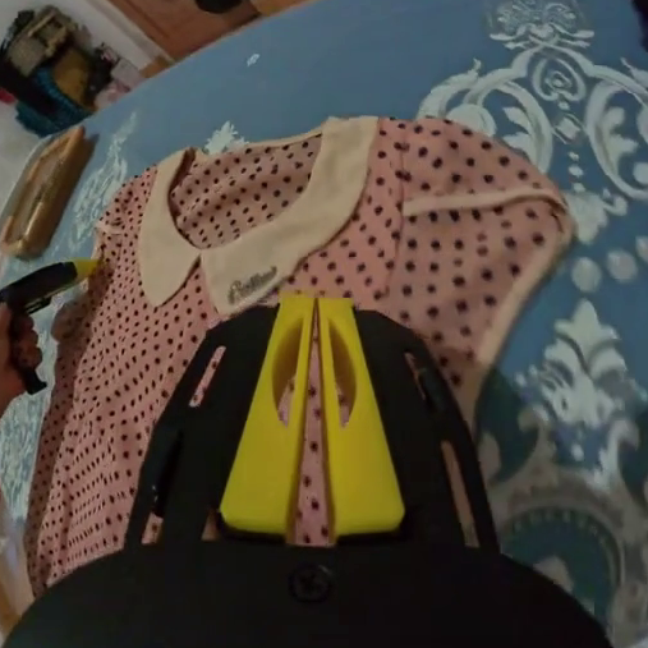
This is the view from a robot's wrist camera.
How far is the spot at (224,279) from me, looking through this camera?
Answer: 0.443 meters.
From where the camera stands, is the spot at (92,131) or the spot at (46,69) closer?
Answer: The spot at (92,131).
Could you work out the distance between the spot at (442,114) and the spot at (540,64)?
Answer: 0.145 meters.
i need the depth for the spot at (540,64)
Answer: 0.312 meters.
